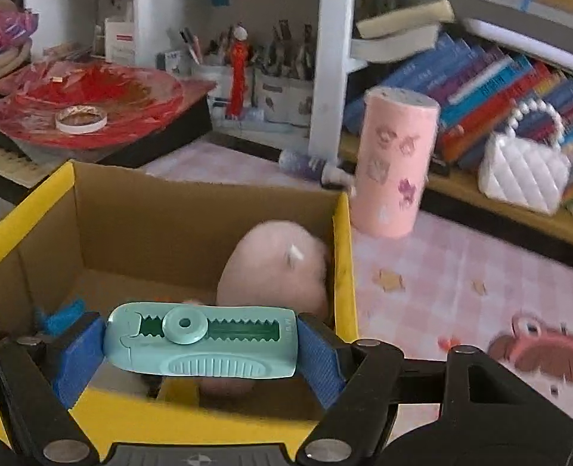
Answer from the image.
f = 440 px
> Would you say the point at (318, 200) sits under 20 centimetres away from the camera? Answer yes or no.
No.
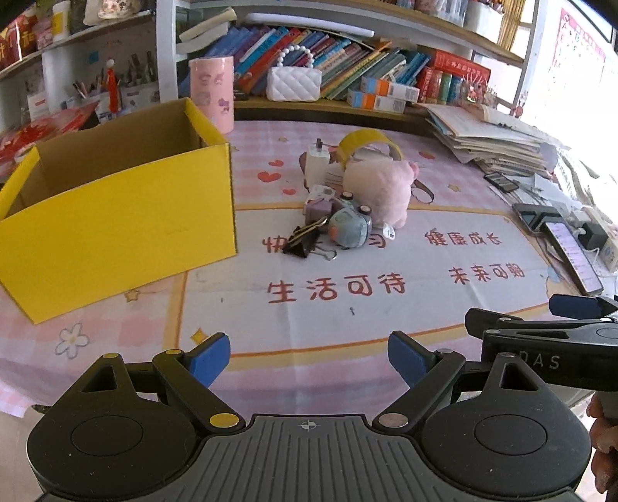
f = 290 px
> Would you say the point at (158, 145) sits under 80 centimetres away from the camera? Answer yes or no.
Yes.
